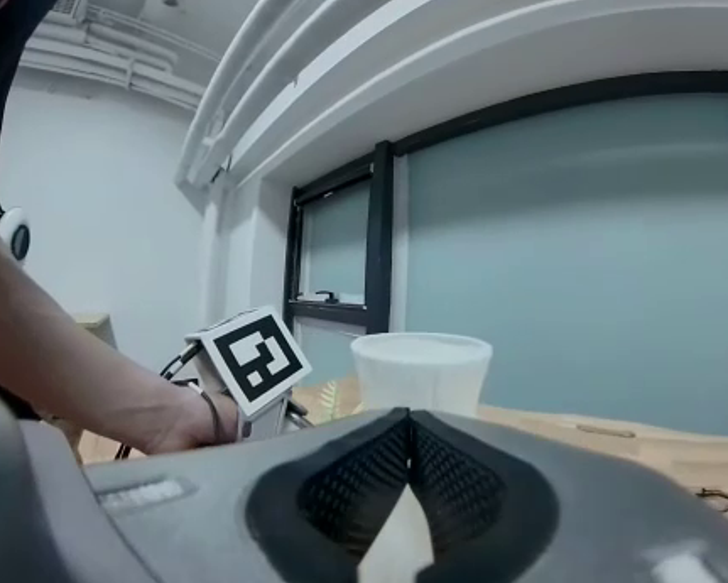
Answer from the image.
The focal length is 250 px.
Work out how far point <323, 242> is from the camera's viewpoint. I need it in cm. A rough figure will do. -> 169 cm
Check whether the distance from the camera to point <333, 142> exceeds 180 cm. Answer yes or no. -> no
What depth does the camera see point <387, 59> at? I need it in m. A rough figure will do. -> 0.87 m
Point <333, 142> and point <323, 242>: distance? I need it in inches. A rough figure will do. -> 25 in
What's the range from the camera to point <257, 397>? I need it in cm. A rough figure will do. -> 17 cm
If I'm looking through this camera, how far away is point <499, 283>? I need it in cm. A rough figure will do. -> 87 cm
